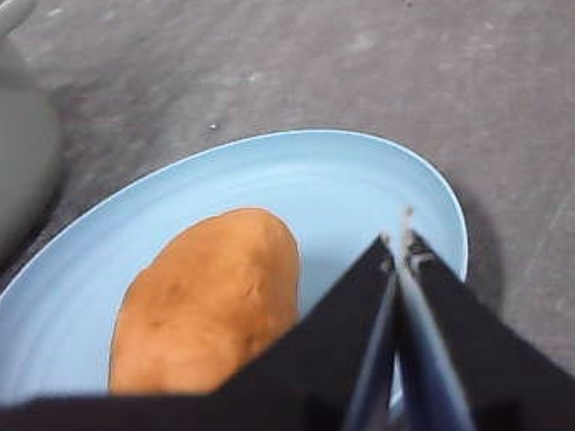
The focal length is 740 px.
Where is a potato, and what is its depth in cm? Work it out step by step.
Position in the image: (215, 299)
Edges: (109, 385), (289, 235)
Size in the image = sqrt((289 - 109)^2 + (385 - 235)^2) = 234 px
Real size: about 7.7 cm
Depth = focal length * real size / size in the image = 740 * 7.7 / 234 = 24.4 cm
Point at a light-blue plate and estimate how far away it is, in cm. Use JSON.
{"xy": [341, 185], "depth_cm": 35.3}
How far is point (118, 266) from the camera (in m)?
0.340
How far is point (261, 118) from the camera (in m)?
0.443
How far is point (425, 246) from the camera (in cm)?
12.3
